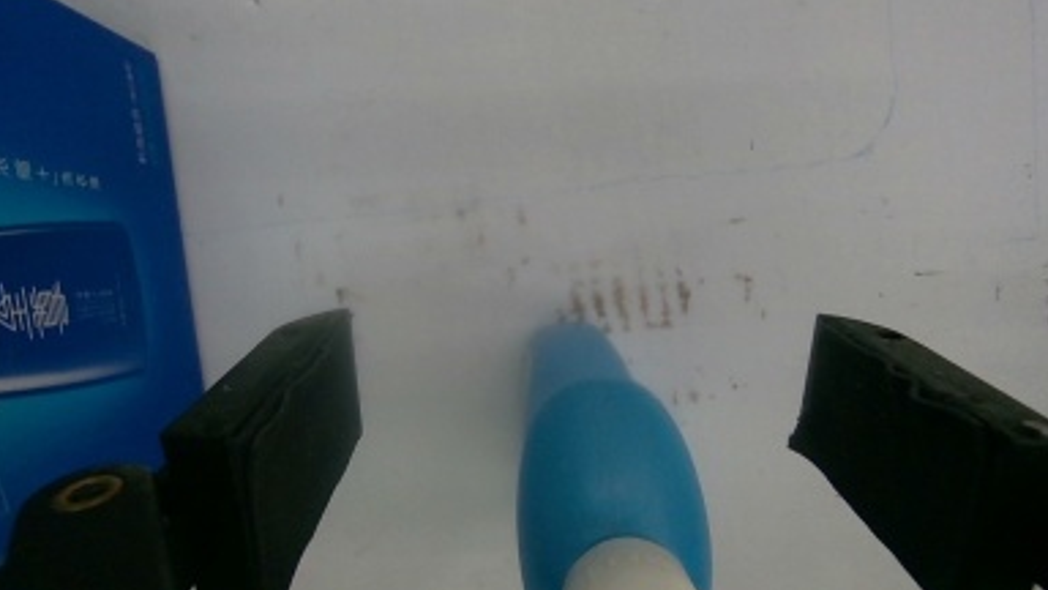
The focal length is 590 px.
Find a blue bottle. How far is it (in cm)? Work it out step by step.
Position in the image: (612, 514)
Endpoints: (519, 478), (697, 478)
Size in pixels = 697 − 519 = 178 px
True size ≈ 4.9 cm
Distance from the camera = focal length × true size / size in pixels = 590 × 4.9 / 178 = 16.2 cm
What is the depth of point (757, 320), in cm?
31.6
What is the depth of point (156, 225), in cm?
28.7
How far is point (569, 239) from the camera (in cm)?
31.1
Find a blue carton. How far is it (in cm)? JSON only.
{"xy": [69, 367], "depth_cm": 22.5}
